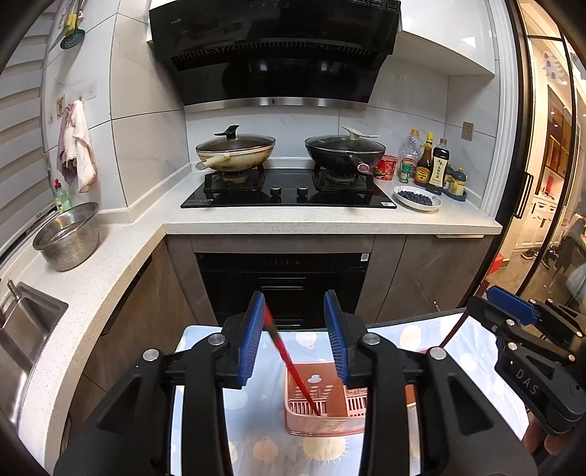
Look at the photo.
**Depth of the red chopstick located at x=290, y=362 from the viewer?
1) 10.5 centimeters
2) 19.3 centimeters**
2) 19.3 centimeters

**distance camera the point at x=221, y=164
1) 293.4 centimeters
2) 185.6 centimeters
3) 74.2 centimeters
4) 117.4 centimeters**
3) 74.2 centimeters

**The pink slotted utensil basket located at x=322, y=418 and the patterned cloth located at x=322, y=348: which is further from the camera?
1) the patterned cloth
2) the pink slotted utensil basket**
1) the patterned cloth

